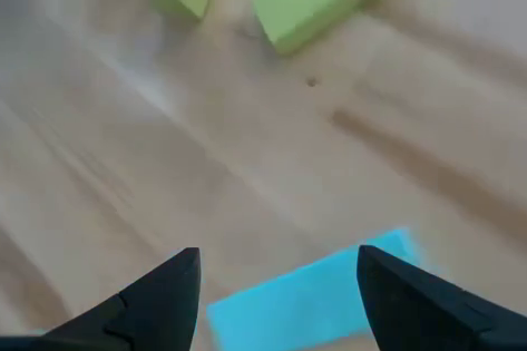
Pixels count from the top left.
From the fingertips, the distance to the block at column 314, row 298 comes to 0.040m.
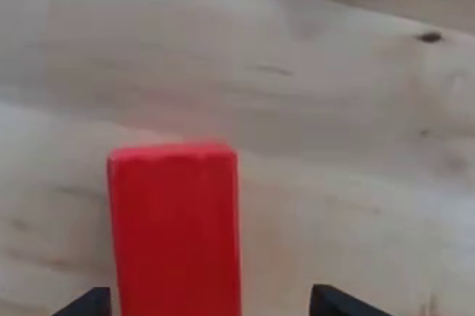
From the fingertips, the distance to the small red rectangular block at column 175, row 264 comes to 0.016m.
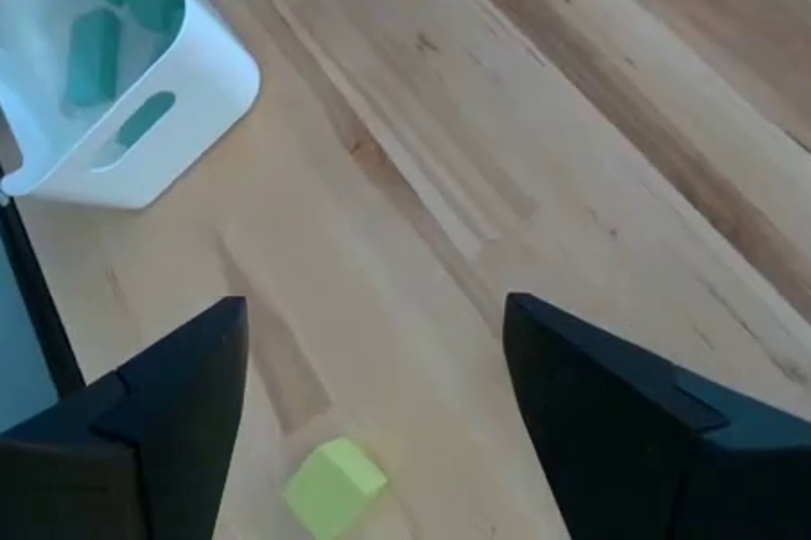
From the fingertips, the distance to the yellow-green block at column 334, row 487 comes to 0.168m.
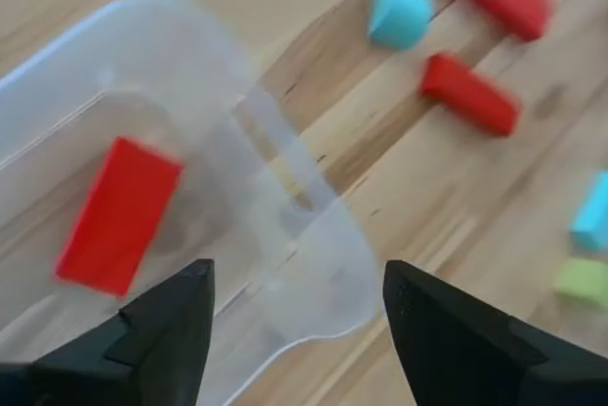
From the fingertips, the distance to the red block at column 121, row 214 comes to 0.095m.
